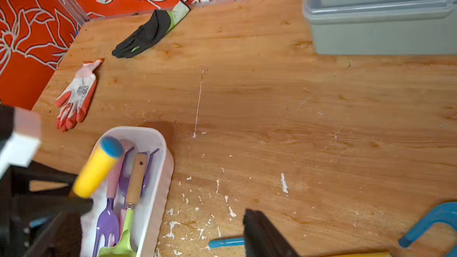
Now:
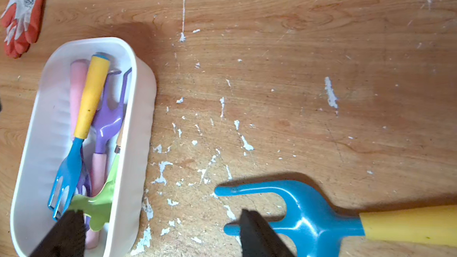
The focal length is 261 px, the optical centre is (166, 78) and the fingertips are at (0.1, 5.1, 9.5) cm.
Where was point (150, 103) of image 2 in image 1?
[169, 177]
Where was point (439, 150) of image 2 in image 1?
[341, 223]
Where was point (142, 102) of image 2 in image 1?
[165, 176]
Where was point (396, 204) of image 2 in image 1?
[318, 255]
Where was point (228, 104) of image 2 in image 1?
[221, 184]
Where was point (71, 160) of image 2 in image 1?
[109, 218]
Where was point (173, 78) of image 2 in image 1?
[185, 162]
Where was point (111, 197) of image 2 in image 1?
[130, 244]
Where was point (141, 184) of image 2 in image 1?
[155, 238]
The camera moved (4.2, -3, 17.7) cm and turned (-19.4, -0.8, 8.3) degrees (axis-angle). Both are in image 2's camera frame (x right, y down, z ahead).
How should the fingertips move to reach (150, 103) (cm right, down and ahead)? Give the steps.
In image 1: (169, 177)
Lens distortion: small, but non-square pixels can throw off triangulation
Depth by eye ≈ 31.6 cm
Right of the camera ≈ -2.0 cm
Down from the camera ≈ 2.8 cm
From the fingertips = (right, down, depth) − fingertips = (-2.0, 2.8, 31.6) − (0.1, 5.1, 9.5) = (-2.1, -2.3, 22.1) cm
Between the fingers? no
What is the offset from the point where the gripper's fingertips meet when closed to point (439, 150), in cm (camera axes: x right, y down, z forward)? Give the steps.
In image 1: (341, 223)
Lens distortion: small
With the camera's turn undone = (341, 223) rotated by (19.4, 0.8, -8.3) degrees = (340, 100)
Disparity in x = 340 − 439 = -99 px
Pixels from centre = 340 − 166 = 174 px
Depth = (focal length × move right − pixels from centre × move ahead) / disparity = (261 × 4.2 − 174 × 17.7) / (-99) = (1096.2 − 3079.8) / (-99) = -1983.6 / (-99) = 20.0 cm
Right of the camera ≈ 21.0 cm
Down from the camera ≈ 5.2 cm
From the fingertips = (right, down, depth) − fingertips = (21.0, 5.2, 20.0) − (0.1, 5.1, 9.5) = (20.9, 0.1, 10.5) cm
Between the fingers? no
